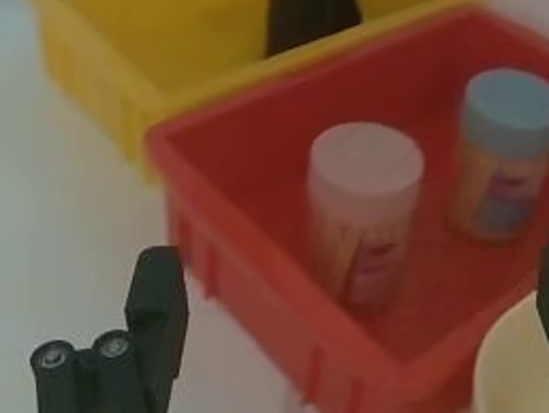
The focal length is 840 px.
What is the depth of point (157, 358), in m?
0.151
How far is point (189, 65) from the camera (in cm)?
55.2
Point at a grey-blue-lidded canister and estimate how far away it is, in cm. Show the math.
Location: (511, 108)
Edge pixels: (486, 237), (523, 70)
Span in the image = √((523 − 486)² + (237 − 70)²) = 171 px
True span ≈ 8.8 cm
Distance from the camera = focal length × true span ÷ span in the image = 840 × 8.8 ÷ 171 = 43.2 cm
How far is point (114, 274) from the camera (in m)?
0.405
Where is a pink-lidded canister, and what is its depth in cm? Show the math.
Location: (364, 163)
Edge pixels: (310, 205), (411, 222)
Span in the image = √((411 − 310)² + (222 − 205)²) = 102 px
True span ≈ 4.5 cm
Distance from the camera = focal length × true span ÷ span in the image = 840 × 4.5 ÷ 102 = 37.1 cm
